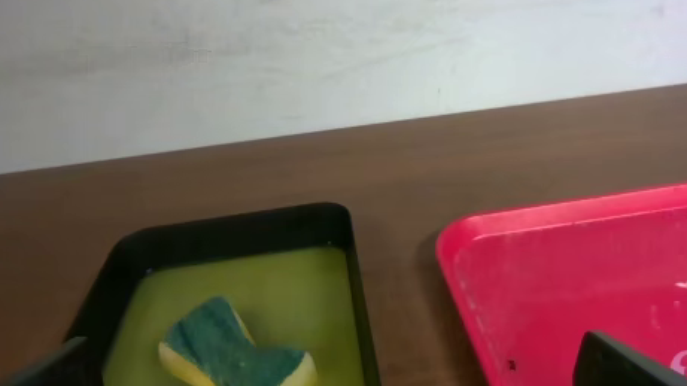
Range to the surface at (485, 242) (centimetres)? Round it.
Looks like 39 centimetres.
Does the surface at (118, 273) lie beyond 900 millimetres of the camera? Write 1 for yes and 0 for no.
0
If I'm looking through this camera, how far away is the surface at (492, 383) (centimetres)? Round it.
It's 26 centimetres away.
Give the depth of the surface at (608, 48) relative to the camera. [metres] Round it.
It's roughly 0.59 metres from the lens.
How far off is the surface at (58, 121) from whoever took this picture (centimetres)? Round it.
Roughly 59 centimetres.
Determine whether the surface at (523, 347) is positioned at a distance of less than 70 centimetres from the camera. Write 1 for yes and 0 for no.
1
